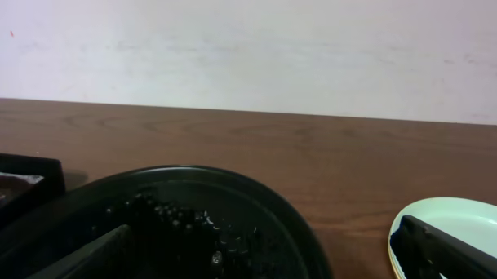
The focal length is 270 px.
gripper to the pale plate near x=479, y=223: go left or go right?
right
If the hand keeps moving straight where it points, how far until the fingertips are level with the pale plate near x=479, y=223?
167 mm
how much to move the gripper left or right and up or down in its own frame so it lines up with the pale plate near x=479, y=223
right 252 mm, down 134 mm
